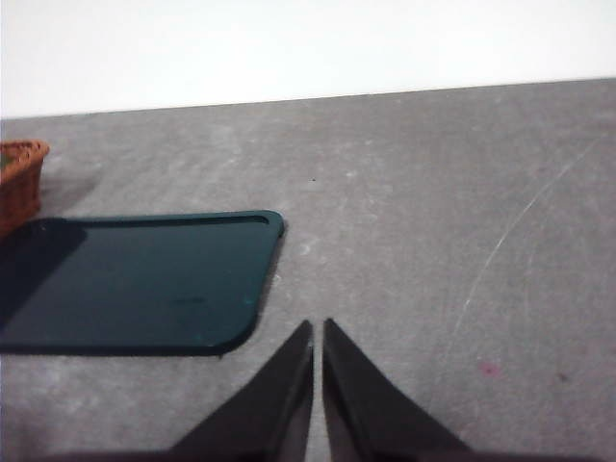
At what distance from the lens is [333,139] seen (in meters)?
0.554

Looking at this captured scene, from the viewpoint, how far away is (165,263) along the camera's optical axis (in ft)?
1.180

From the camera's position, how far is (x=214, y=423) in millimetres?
73

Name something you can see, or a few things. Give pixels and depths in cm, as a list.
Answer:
- plate [135,284]: 34.0 cm

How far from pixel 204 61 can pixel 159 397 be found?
1.915 ft

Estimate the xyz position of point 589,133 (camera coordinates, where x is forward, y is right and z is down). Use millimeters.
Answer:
(485, 305, -108)

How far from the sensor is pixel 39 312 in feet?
1.062

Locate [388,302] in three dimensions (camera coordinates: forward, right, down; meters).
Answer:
(0.297, 0.050, 0.050)

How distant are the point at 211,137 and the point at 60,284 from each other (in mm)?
312

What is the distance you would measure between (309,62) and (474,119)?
0.275 meters

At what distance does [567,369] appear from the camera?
0.240 m

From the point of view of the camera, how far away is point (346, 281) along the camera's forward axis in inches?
12.59

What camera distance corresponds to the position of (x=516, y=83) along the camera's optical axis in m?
0.657

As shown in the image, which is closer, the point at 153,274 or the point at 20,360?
the point at 20,360

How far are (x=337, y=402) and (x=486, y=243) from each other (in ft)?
0.919

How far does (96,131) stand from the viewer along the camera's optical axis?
2.225ft

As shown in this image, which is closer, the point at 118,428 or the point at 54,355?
the point at 118,428

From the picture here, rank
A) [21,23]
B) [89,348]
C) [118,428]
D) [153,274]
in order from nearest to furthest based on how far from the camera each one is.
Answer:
[118,428], [89,348], [153,274], [21,23]
